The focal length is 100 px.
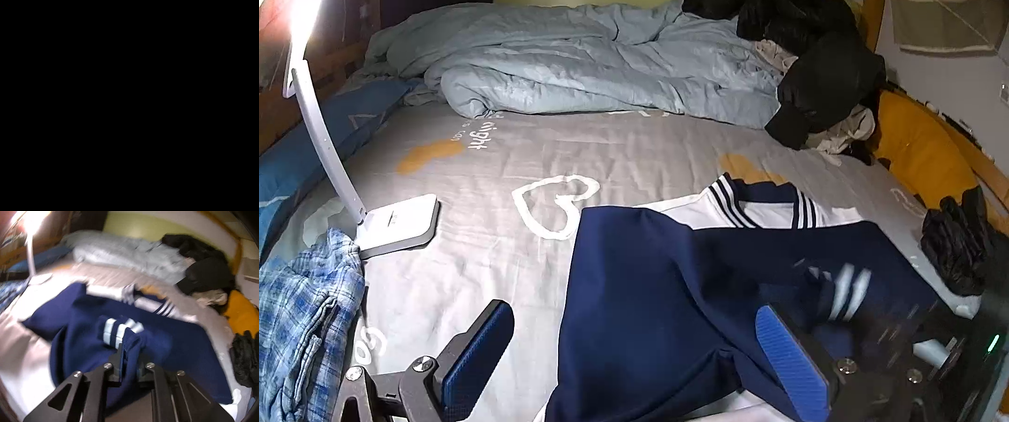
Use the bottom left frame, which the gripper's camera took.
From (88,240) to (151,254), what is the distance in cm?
56.4

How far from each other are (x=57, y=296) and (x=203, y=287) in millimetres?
670

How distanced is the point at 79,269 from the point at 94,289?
0.971ft

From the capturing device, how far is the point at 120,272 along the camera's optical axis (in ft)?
1.684

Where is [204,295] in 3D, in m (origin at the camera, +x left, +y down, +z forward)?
(-0.469, -0.154, 0.468)

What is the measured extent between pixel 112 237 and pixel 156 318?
89.1cm

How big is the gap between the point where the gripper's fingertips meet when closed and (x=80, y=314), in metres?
0.131

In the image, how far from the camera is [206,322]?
1.061ft

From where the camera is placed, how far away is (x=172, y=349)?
0.187 metres

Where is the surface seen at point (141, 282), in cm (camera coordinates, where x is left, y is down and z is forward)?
(-6.1, -18.6, 45.7)

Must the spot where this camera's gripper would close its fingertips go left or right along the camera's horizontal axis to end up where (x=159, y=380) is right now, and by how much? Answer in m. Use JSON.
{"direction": "right", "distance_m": 0.021}

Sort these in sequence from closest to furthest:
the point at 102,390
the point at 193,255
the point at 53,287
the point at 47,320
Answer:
the point at 102,390
the point at 47,320
the point at 53,287
the point at 193,255

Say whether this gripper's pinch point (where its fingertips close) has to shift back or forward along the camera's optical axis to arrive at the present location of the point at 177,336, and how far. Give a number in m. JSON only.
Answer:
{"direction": "forward", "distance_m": 0.088}

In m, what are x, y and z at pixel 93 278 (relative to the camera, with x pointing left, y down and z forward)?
(0.167, -0.203, 0.422)

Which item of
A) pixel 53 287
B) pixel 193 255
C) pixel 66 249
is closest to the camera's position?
pixel 53 287

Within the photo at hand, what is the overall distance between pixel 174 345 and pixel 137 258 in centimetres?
67.4

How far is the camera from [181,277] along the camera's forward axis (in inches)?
20.74

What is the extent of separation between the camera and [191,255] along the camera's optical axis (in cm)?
48.6

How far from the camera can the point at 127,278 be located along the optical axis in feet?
1.500

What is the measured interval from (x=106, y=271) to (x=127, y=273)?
0.118m

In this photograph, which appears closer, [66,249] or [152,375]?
[152,375]

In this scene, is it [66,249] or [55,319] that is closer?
[55,319]

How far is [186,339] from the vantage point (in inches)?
8.26

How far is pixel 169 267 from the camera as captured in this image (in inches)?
22.18

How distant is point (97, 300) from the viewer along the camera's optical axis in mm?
254

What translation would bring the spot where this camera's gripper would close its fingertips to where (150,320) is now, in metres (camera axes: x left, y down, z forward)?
(-0.055, -0.036, 0.123)

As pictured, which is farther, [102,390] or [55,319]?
[55,319]
